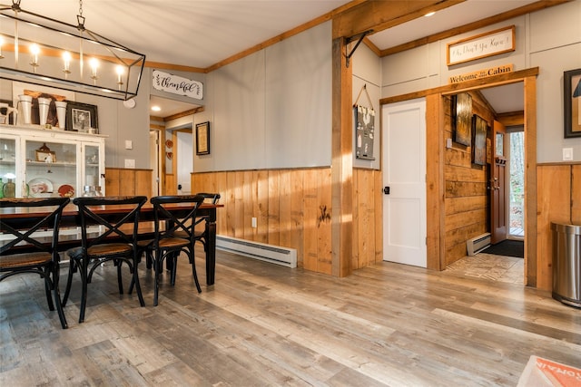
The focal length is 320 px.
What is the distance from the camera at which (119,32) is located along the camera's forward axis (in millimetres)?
3639

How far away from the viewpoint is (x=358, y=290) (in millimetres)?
2955

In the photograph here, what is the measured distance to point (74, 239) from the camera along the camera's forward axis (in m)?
2.97

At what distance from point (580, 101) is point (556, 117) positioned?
0.63 feet

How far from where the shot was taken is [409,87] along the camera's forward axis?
3893 mm

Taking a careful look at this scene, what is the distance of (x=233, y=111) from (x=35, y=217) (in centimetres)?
299

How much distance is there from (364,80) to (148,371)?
3.56 metres

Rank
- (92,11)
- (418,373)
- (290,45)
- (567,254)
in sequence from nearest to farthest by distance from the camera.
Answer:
1. (418,373)
2. (567,254)
3. (92,11)
4. (290,45)

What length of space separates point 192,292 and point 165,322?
0.62 meters

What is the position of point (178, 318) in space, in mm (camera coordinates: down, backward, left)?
(894, -2293, 800)

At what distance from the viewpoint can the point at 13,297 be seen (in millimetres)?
2695

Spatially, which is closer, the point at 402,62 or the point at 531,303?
the point at 531,303

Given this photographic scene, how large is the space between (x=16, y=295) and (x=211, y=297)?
1668mm

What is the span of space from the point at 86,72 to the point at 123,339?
3.60m

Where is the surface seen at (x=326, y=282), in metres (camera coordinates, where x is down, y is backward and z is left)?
(0.89, -3.20, -0.36)

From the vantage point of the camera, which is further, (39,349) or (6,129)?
(6,129)

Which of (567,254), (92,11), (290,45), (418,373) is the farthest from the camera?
(290,45)

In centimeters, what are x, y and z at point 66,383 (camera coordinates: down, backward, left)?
(91, -154, 107)

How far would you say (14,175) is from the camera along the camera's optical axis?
3375 mm

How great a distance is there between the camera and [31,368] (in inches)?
65.4

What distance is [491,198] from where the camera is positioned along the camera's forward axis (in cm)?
544

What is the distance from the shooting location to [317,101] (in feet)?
11.8

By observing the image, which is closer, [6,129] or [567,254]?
[567,254]
